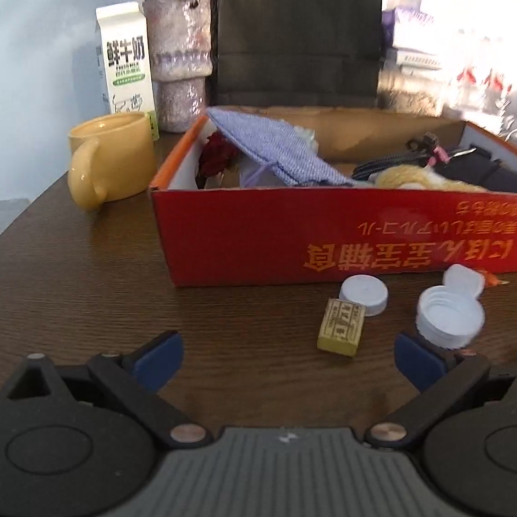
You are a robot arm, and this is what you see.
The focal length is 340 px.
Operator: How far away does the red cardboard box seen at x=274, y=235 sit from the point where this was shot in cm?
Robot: 20
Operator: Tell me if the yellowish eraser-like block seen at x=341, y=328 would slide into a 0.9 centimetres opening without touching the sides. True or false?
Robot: false
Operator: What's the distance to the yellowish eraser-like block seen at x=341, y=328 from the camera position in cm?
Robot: 18
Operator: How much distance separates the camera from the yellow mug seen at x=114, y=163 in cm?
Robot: 30
